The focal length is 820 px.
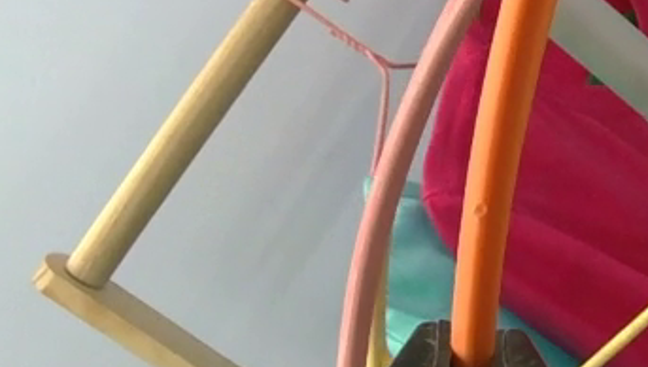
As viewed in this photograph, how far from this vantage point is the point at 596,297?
0.40 m

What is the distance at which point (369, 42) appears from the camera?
689mm

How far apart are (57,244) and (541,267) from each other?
468 mm

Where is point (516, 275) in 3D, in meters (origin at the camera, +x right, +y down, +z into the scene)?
(0.098, 0.046, 0.404)

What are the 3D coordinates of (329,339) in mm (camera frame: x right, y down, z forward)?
(7, 136, 720)

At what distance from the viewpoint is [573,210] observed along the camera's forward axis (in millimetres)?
439

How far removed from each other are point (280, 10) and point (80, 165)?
26.7 centimetres

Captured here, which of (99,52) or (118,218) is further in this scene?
(99,52)

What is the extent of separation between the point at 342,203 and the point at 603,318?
33.6 cm

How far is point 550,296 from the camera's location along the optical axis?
402 millimetres

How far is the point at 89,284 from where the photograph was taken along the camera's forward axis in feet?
1.86

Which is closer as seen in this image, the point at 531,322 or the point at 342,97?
the point at 531,322

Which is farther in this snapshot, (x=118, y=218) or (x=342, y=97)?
(x=342, y=97)

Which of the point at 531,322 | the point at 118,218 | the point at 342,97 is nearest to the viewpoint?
the point at 531,322

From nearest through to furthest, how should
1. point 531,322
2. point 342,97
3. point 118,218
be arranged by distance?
point 531,322
point 118,218
point 342,97

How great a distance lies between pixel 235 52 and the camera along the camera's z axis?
550mm

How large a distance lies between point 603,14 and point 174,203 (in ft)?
1.71

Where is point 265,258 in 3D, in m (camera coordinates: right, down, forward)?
(-0.047, 0.064, 0.720)

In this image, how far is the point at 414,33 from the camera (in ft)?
2.24

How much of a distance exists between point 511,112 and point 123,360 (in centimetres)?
68.1

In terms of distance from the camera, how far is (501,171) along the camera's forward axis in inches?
4.52

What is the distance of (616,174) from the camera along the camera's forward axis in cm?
46.0

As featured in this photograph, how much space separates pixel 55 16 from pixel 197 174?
0.16 meters
